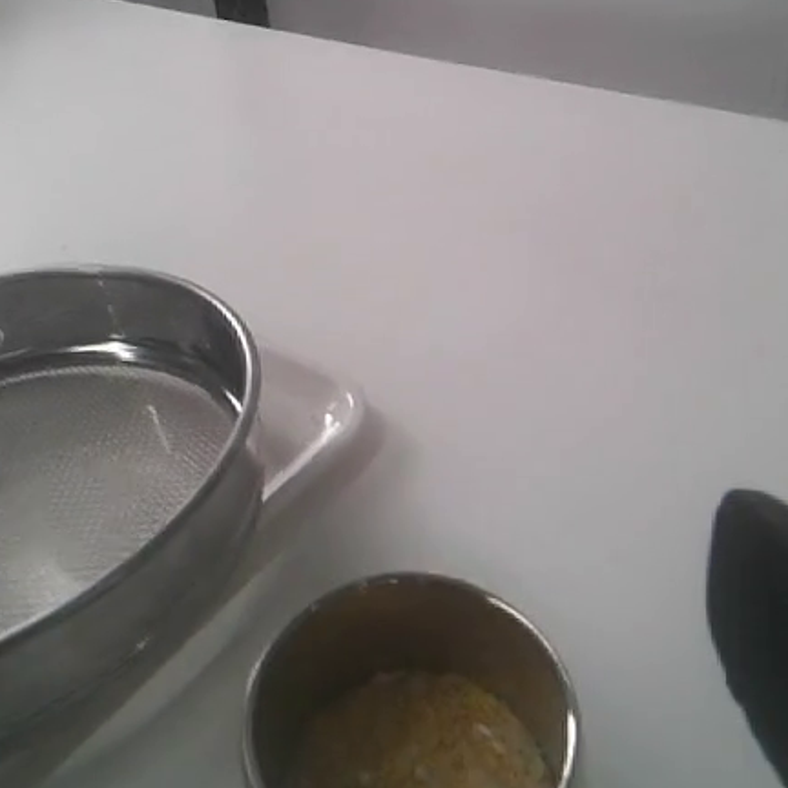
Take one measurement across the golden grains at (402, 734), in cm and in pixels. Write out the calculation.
Physical size ≈ 5.4 cm
Endpoints: (305, 734), (531, 734)
Size in the image = 531 - 305 = 226 px
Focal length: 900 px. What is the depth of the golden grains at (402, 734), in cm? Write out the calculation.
Depth = focal length * physical size / size in the image = 900 * 5.4 / 226 = 21.5 cm
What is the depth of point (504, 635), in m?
0.217
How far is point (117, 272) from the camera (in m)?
0.387
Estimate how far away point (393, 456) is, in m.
0.354
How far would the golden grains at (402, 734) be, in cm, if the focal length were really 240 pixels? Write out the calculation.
Depth = focal length * physical size / size in the image = 240 * 5.4 / 226 = 5.7 cm
